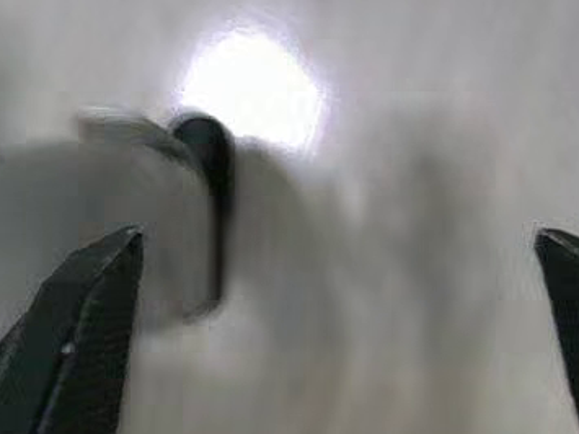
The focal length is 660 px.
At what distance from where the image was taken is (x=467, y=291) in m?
0.660

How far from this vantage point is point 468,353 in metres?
0.665

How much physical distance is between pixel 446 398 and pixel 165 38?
17.61 inches

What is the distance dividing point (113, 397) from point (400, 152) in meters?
0.571

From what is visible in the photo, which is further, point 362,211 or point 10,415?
point 362,211

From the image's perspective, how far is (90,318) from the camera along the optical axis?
0.287ft

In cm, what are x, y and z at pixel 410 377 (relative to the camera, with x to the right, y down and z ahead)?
(11.9, 15.7, 66.8)

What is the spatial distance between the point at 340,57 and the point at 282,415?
0.357 metres

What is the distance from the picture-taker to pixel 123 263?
0.103 metres

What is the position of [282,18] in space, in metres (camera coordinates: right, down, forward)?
(-0.007, -0.192, 0.628)

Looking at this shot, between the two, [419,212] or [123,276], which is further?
[419,212]

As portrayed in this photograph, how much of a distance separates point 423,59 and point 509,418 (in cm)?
36.3

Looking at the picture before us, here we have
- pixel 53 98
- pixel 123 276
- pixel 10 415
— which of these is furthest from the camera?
pixel 53 98

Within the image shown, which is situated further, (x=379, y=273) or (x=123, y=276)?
(x=379, y=273)

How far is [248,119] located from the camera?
637 millimetres

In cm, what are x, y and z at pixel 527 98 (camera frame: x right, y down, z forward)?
(23.2, -11.6, 63.7)

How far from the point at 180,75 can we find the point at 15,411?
58.4cm

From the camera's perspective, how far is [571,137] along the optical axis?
25.30 inches

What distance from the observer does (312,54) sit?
632mm

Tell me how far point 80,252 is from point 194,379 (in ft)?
1.931

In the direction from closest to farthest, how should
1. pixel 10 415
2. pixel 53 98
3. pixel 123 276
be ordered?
pixel 10 415 → pixel 123 276 → pixel 53 98

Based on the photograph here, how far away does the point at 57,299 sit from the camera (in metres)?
0.088

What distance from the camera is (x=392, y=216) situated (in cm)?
65.0
